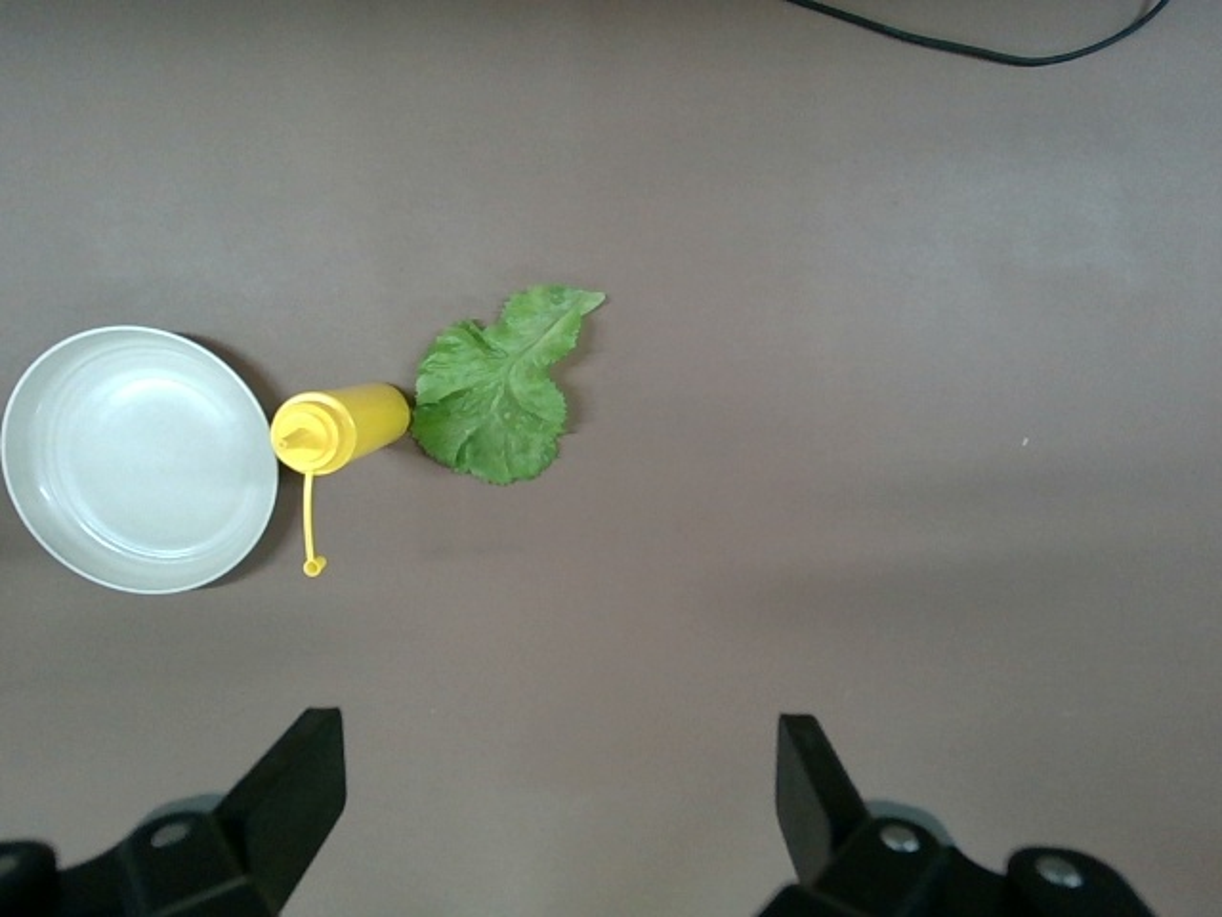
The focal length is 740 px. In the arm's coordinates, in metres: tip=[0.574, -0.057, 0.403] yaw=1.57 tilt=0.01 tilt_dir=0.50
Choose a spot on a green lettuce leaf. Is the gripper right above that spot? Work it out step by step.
Green lettuce leaf: pixel (489, 405)
Going straight down, the gripper lands at: (593, 472)
Offset right in the image ≈ -0.074 m
Offset up in the image ≈ 0.052 m
Image right, in the arm's axes = (cos(yaw), sin(yaw)) = (cos(1.57), sin(1.57)) = (0.001, 1.000)
Image up, in the arm's axes = (-sin(yaw), cos(yaw)) = (-1.000, 0.001)
Move = offset right · image right + offset up · image up = -0.074 · (0.001, 1.000) + 0.052 · (-1.000, 0.001) = (-0.052, -0.074) m
New position = tip + move = (0.574, -0.057) + (-0.052, -0.074) = (0.522, -0.131) m
Length of the move = √((-0.052)² + (-0.074)²) = 0.090 m
Lined up (within 0.02 m)? 0.090 ≥ 0.02, so no
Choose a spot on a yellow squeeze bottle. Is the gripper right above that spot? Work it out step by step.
Yellow squeeze bottle: pixel (333, 428)
Going straight down, the gripper lands at: (593, 472)
Offset right in the image ≈ -0.142 m
Offset up in the image ≈ 0.047 m
Image right, in the arm's axes = (cos(yaw), sin(yaw)) = (cos(1.57), sin(1.57)) = (0.001, 1.000)
Image up, in the arm's axes = (-sin(yaw), cos(yaw)) = (-1.000, 0.001)
Move = offset right · image right + offset up · image up = -0.142 · (0.001, 1.000) + 0.047 · (-1.000, 0.001) = (-0.047, -0.142) m
New position = tip + move = (0.574, -0.057) + (-0.047, -0.142) = (0.527, -0.199) m
Length of the move = √((-0.047)² + (-0.142)²) = 0.150 m
Lined up (within 0.02 m)? 0.150 ≥ 0.02, so no
